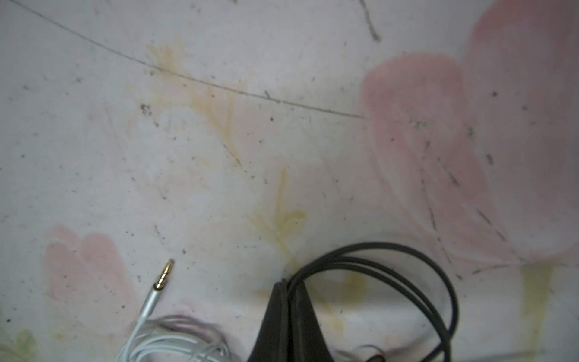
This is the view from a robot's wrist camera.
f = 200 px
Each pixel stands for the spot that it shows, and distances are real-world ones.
Euclidean distance the spot at (488, 135) to the spot at (232, 39) ... 9.9cm
d(the spot at (145, 319), the spot at (287, 331)) ... 9.1cm
closer one (the spot at (287, 331), the spot at (145, 319)) ... The spot at (287, 331)
viewer distance to the spot at (464, 39) ... 6.7cm
camera depth of the spot at (488, 135) ... 7.4cm
the spot at (423, 173) camera distance ... 8.0cm
camera-to-spot at (232, 39) distance ... 7.4cm
distance camera to the spot at (520, 194) ... 7.9cm
